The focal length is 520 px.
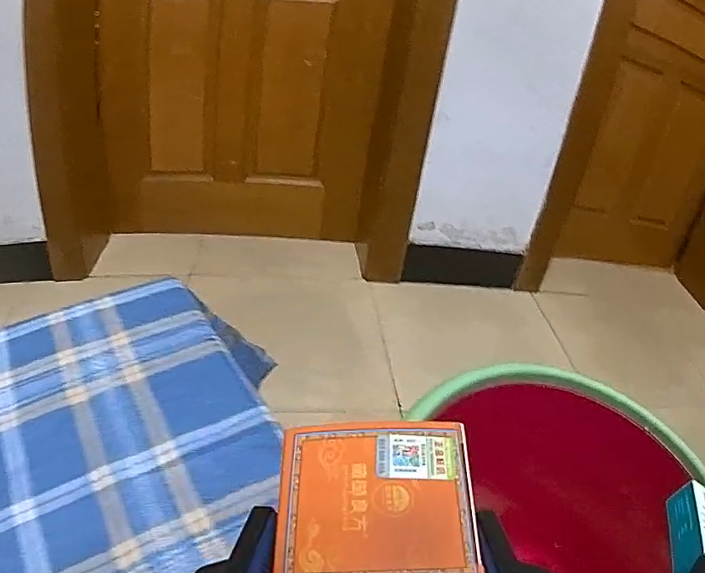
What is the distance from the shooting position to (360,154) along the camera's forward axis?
1447mm

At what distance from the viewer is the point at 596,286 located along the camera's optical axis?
1625mm

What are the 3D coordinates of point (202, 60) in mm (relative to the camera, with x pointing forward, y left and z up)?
(1258, 401, 624)

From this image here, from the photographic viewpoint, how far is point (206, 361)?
31.1cm

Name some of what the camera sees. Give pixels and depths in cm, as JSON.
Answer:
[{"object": "orange box", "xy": [377, 514], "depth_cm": 9.7}, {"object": "blue plaid table", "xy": [53, 423], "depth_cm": 25.2}]

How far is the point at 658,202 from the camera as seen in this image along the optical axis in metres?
1.64

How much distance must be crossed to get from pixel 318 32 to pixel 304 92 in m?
0.17

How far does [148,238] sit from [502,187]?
1.04m

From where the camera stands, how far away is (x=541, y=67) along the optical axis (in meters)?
1.12

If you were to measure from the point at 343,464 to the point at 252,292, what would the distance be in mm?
1246

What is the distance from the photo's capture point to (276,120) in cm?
137.5

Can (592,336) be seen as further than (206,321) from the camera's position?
Yes

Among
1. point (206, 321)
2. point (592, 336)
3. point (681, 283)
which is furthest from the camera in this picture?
point (681, 283)

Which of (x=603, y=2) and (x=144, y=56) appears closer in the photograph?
(x=603, y=2)

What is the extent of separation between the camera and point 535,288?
1500 mm

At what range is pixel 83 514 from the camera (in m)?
0.21

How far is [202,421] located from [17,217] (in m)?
1.26

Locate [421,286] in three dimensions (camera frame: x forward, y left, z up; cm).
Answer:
(145.1, -19.4, 0.3)
